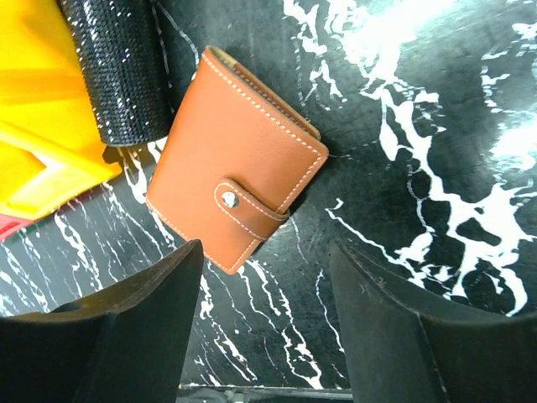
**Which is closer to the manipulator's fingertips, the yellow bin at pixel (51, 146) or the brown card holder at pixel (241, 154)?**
brown card holder

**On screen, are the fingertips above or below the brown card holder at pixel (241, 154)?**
below

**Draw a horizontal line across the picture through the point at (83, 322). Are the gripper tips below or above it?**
above

